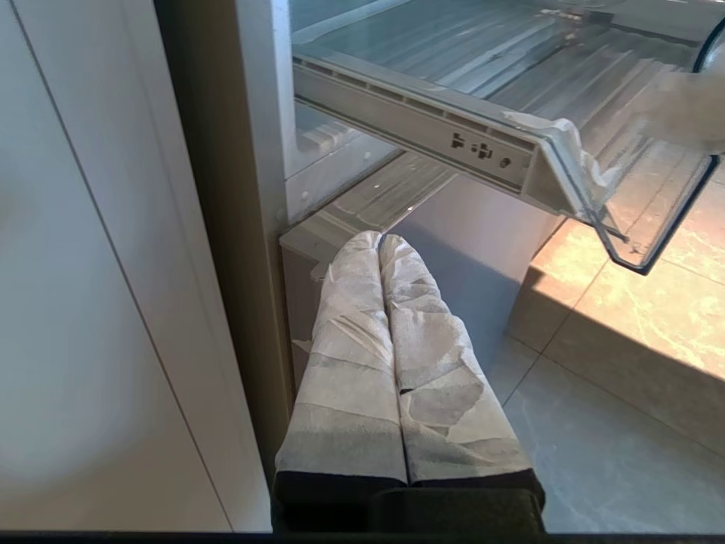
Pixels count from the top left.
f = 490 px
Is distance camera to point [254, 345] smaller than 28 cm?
No
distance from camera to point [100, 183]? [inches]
10.8 in
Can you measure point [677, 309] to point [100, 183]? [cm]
157.7 cm
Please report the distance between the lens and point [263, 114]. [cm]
32.5 cm
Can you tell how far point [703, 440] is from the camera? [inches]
46.1 in
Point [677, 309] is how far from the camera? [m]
1.456 m
